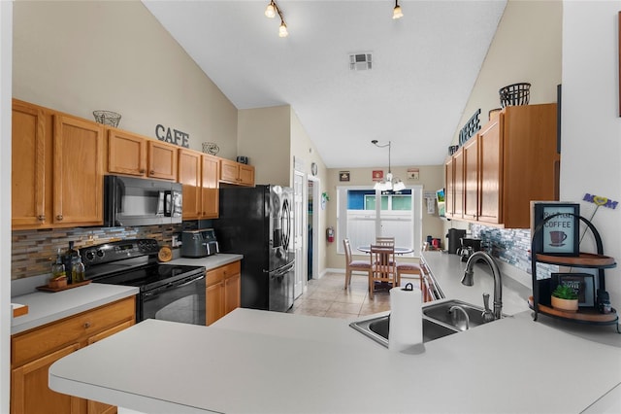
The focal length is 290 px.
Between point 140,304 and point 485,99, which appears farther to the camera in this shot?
point 485,99

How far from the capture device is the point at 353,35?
3.04 metres

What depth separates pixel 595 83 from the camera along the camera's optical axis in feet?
4.42

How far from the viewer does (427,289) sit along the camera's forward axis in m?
3.24

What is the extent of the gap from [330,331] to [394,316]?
0.39 m

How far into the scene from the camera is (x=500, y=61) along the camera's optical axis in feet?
8.98

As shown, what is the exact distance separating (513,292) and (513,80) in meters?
1.70

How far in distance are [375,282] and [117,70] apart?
16.2ft

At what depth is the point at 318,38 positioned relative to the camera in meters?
3.12

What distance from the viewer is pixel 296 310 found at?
4352 millimetres

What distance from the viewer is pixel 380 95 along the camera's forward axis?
3.98 m

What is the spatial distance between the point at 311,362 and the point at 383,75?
3.46 m

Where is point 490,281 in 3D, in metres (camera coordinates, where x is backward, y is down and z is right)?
(-2.60, 0.66, 1.59)

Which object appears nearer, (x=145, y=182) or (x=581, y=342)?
(x=581, y=342)

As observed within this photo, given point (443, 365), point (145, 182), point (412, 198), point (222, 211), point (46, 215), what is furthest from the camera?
point (412, 198)

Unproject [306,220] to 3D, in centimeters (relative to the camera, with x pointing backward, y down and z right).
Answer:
(-525, 23, -8)

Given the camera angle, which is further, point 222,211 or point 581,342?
point 222,211

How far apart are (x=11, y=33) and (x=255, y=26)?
2166 millimetres

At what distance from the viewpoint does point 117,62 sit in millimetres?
2779

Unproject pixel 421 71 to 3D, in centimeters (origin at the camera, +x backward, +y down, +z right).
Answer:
(-346, -159, 130)

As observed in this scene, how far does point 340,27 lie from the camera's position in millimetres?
2973

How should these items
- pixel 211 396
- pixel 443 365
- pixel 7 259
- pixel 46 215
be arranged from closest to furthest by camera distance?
pixel 211 396 < pixel 443 365 < pixel 7 259 < pixel 46 215

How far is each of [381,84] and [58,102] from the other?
329cm
